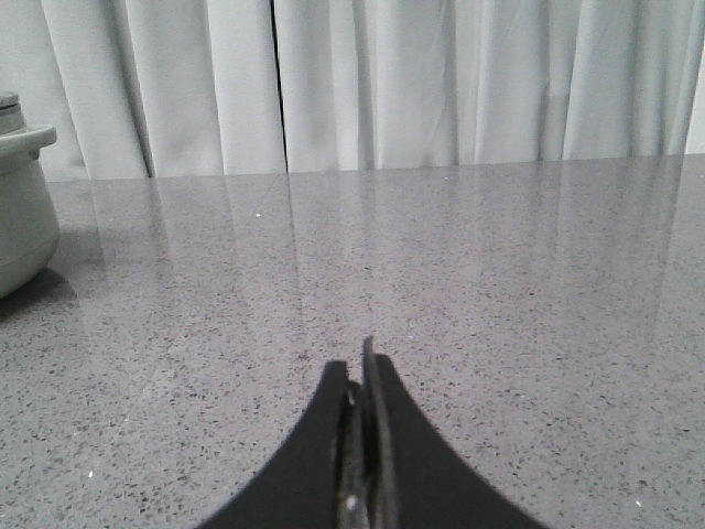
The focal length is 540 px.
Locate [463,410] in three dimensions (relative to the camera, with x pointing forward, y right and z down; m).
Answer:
(0.267, 0.056, 0.078)

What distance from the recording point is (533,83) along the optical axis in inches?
28.62

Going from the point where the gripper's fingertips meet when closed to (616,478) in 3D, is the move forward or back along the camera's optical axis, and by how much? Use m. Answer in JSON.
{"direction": "forward", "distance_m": 0.106}

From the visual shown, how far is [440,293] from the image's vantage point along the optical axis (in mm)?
389

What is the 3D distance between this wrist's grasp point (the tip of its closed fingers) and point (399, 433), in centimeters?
3.4

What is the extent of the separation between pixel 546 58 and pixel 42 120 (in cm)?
68.5

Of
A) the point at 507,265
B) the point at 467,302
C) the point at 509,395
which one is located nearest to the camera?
the point at 509,395

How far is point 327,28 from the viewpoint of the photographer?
2.318 ft

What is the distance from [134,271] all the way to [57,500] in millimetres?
254

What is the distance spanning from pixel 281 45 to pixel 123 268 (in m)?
0.389

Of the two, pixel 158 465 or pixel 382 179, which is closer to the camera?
pixel 158 465

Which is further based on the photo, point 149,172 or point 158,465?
point 149,172

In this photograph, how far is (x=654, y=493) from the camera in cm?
21.4

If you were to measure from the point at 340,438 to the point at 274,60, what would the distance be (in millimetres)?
707

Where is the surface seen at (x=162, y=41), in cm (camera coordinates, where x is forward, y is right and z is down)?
(70.9, -24.2, -27.3)

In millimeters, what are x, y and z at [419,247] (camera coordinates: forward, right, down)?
(478, 62, -4)

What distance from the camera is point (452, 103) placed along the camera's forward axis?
29.14 inches

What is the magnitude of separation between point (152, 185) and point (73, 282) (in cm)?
32.6

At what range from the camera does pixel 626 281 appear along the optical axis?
0.393m

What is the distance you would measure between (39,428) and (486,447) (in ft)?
0.711

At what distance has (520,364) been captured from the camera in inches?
11.89

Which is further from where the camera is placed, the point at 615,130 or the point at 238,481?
the point at 615,130

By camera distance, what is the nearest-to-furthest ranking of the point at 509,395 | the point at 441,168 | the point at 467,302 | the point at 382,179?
the point at 509,395, the point at 467,302, the point at 382,179, the point at 441,168

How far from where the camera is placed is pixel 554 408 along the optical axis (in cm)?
26.5

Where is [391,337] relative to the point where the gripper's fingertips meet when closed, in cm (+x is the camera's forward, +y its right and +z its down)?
(21.8, 2.3, 2.1)

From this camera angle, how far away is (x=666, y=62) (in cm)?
71.6

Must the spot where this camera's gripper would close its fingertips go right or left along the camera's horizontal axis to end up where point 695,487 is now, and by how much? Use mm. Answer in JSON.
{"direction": "right", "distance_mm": 134}
